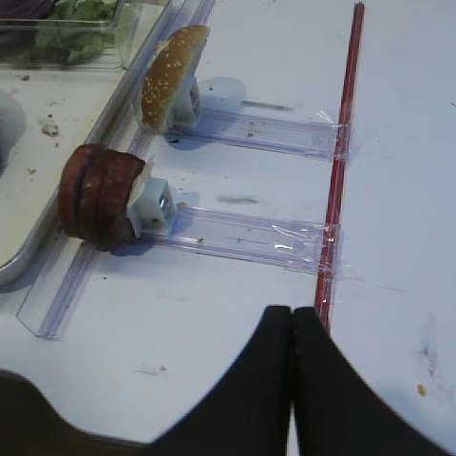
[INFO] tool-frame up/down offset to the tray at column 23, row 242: 2.0 in down
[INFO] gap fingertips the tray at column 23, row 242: 9.7 in
